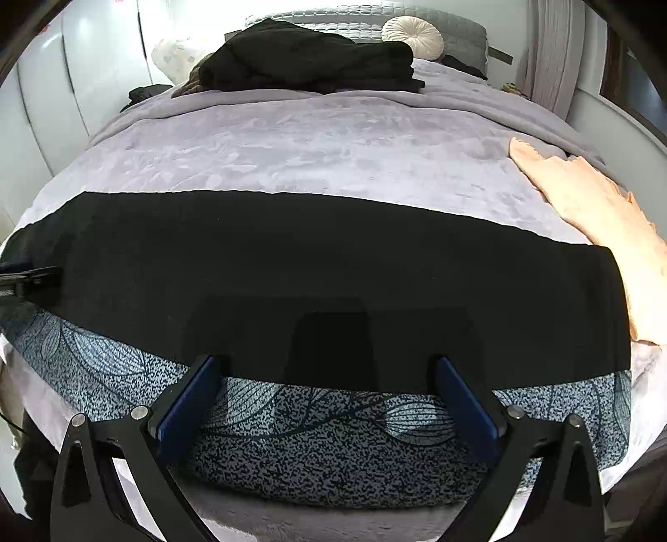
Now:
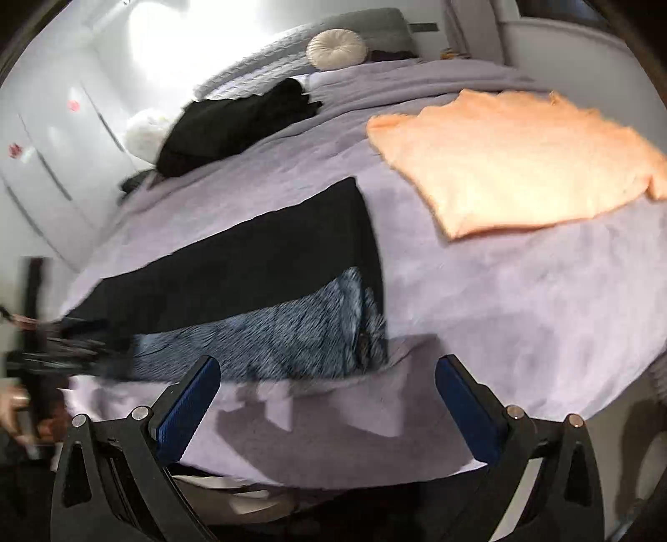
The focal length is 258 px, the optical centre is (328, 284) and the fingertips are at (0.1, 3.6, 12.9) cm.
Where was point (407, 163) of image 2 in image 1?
[587, 225]
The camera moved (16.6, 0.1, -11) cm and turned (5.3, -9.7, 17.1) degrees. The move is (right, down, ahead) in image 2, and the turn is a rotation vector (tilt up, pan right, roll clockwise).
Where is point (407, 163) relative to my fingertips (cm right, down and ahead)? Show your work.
Match in image 1: (587, 225)
Lens distortion: too large to triangulate
Depth by eye ≈ 22.7 cm
Right of the camera ≈ 7.9 cm
Down from the camera ≈ -12.0 cm
From the fingertips = (right, down, depth) - fingertips = (7.9, -12.0, 22.7) - (0.1, 3.6, 12.9) = (7.8, -15.6, 9.8) cm
Would closing now pinch that exact spot? no
